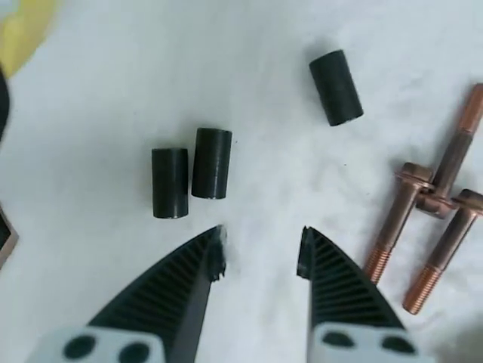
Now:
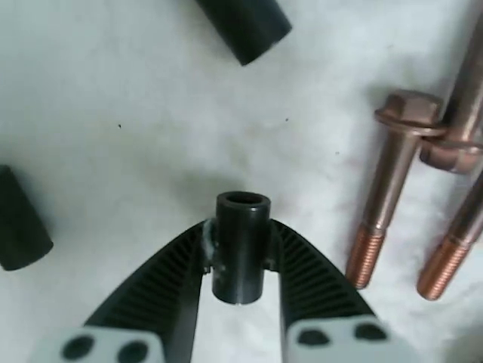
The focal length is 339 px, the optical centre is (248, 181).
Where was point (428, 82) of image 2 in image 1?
[425, 162]
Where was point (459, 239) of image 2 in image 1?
[435, 267]
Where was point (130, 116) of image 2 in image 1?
[249, 140]
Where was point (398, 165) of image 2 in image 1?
[407, 206]
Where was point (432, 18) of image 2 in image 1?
[431, 130]
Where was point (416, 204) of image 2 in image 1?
[409, 240]
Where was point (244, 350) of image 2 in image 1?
[270, 338]
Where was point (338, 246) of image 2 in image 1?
[356, 260]
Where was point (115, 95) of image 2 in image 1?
[246, 125]
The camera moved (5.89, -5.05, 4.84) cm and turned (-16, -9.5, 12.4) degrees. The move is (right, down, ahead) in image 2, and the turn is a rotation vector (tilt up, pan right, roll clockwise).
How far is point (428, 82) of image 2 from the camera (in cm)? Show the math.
Match in image 1: (425, 162)
Lens distortion: small
Without the rotation = (425, 162) rotated by (16, 9.5, -12.4) degrees = (501, 2)
Disparity in y = 2 - 82 = -80 px
Pixels from centre = 2 - 181 = -179 px
Depth = (focal length * move down - pixels from centre * move ahead) / disparity = (339 * (-5.05) - (-179) * 4.84) / (-80) = (-1711.95 - (-866.36)) / (-80) = -845.59 / (-80) = 10.6 cm
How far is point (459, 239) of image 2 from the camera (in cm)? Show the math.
Match in image 1: (435, 267)
Lens distortion: small
Without the rotation = (435, 267) rotated by (16, 9.5, -12.4) degrees = (518, 123)
Disparity in y = 123 - 239 = -116 px
Pixels from centre = 123 - 181 = -58 px
Depth = (focal length * move down - pixels from centre * move ahead) / disparity = (339 * (-5.05) - (-58) * 4.84) / (-116) = (-1711.95 - (-280.72)) / (-116) = -1431.23 / (-116) = 12.3 cm
